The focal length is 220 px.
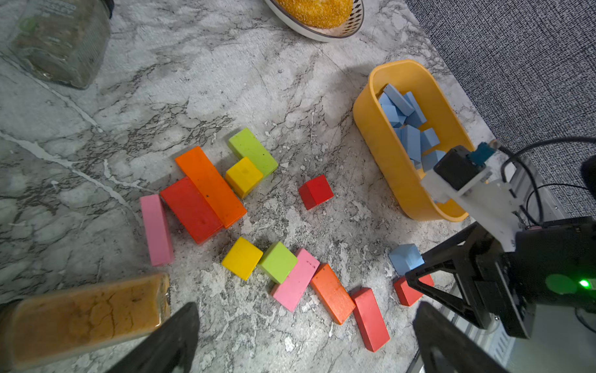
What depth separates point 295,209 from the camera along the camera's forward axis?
0.912ft

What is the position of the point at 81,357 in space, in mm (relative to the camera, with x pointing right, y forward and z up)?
(-172, 177, -127)

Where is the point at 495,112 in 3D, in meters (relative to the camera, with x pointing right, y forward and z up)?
(0.513, 0.556, 0.179)

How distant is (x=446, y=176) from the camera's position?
19.3cm

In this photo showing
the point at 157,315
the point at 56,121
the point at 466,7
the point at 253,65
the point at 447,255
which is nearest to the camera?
the point at 157,315

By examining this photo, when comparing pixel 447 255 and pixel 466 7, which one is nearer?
pixel 447 255

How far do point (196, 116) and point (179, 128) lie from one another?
0.02 metres

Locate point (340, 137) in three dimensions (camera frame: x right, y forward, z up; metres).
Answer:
(0.066, 0.337, 0.070)

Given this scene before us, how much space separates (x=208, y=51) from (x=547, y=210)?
2.580ft

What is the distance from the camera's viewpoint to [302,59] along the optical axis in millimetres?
352

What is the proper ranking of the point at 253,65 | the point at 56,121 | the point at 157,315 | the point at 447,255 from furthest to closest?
1. the point at 253,65
2. the point at 56,121
3. the point at 447,255
4. the point at 157,315

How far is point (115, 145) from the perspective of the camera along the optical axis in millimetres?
226

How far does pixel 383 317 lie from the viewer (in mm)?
282

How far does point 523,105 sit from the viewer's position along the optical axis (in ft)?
1.68

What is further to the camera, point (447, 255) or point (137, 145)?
point (137, 145)

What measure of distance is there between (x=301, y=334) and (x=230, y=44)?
1.180 feet

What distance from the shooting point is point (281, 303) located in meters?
0.23

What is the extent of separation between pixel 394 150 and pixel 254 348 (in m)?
0.28

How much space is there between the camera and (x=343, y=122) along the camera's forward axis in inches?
13.69

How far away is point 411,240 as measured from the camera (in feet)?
1.10

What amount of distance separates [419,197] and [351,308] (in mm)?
163

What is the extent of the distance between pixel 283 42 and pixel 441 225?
0.38 meters

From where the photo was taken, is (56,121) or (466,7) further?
(466,7)
